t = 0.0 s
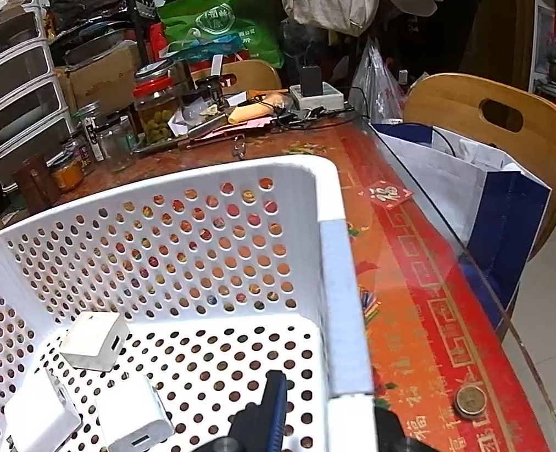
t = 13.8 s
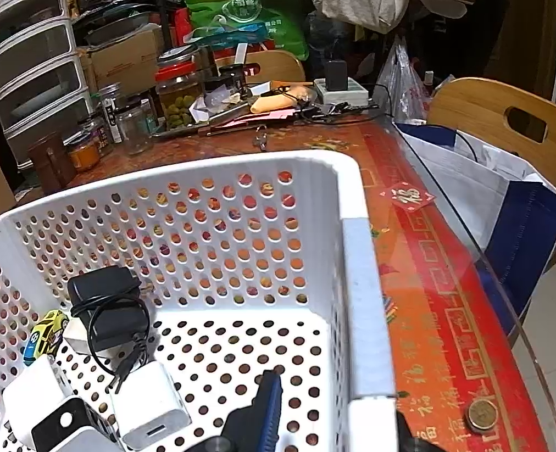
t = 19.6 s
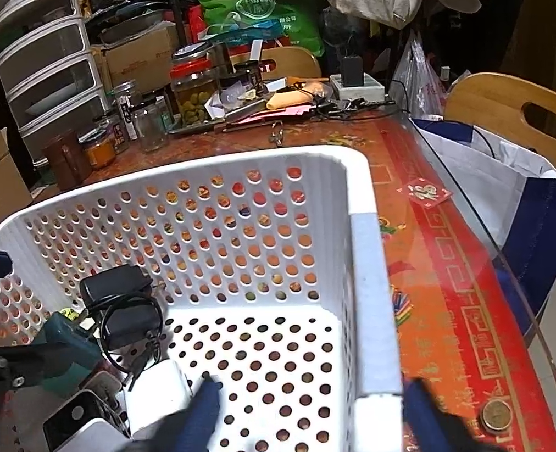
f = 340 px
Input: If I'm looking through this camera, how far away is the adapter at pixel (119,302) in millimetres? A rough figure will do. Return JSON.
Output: {"estimate_mm": 208}
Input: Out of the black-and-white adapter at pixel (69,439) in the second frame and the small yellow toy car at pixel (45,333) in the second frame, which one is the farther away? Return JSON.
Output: {"estimate": "small yellow toy car"}
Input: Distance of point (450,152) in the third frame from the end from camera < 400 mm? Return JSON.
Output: {"estimate": false}
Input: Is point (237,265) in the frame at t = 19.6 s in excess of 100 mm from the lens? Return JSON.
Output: {"estimate": true}
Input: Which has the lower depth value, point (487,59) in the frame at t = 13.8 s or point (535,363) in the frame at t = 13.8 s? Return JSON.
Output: {"estimate": "point (535,363) in the frame at t = 13.8 s"}
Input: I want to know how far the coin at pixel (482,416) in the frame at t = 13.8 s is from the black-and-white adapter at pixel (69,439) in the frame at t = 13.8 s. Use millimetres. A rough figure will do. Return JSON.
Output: {"estimate_mm": 245}
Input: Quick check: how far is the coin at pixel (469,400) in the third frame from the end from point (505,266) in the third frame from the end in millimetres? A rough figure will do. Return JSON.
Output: {"estimate_mm": 395}
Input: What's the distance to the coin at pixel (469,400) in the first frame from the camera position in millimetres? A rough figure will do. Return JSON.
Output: {"estimate_mm": 165}
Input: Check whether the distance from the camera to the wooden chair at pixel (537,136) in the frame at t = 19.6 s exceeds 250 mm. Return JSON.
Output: {"estimate": true}
